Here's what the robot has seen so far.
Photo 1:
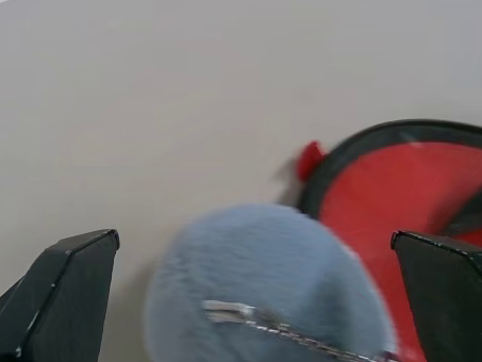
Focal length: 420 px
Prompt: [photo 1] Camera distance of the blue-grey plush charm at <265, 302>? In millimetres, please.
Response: 110 mm

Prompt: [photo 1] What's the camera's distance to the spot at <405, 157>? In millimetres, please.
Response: 235 mm

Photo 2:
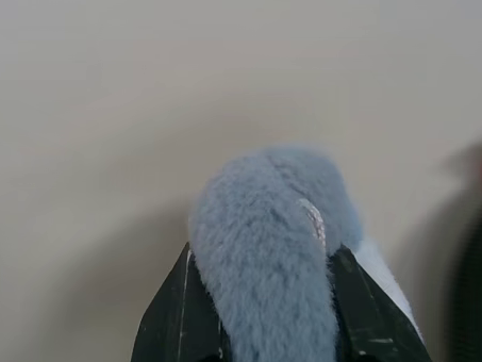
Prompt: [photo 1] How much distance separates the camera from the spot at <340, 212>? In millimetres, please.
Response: 205 mm

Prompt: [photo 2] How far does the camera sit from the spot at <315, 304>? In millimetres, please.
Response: 65 mm

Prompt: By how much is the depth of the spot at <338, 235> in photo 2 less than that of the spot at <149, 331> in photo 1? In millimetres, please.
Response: 29 mm

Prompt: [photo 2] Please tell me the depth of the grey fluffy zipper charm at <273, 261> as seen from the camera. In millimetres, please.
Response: 68 mm

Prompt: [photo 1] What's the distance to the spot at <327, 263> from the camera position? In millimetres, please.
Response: 121 mm

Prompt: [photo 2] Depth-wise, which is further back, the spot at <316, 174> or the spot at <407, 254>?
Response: The spot at <407, 254>

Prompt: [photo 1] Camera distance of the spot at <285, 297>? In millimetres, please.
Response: 111 mm

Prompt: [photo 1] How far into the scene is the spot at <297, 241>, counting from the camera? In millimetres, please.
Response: 124 mm

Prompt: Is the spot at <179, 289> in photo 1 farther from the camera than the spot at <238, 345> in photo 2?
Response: Yes

